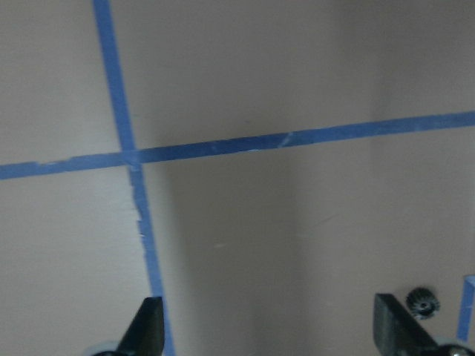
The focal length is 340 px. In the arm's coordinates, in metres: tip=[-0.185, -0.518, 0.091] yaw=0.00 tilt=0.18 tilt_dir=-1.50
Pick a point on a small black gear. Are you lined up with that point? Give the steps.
Small black gear: pixel (423, 304)
Spot straight below the gripper: (254, 216)
Error right in the picture ≈ 0.140 m
Error up in the picture ≈ -0.085 m
Picture right, in the arm's axes = (cos(yaw), sin(yaw)) = (cos(0.00), sin(0.00)) = (1.000, 0.000)
Picture up, in the arm's axes = (-sin(yaw), cos(yaw)) = (0.000, 1.000)
Move = error right * picture right + error up * picture up = 0.140 * (1.000, 0.000) + (-0.085) * (0.000, 1.000) = (0.140, -0.085) m
Goal = tip + move = (-0.185, -0.518) + (0.140, -0.085) = (-0.045, -0.603) m
Distance to move = sqrt(0.140^2 + (-0.085)^2) = 0.164 m
Lined up (within 0.02 m)? 0.164 >= 0.02, so no
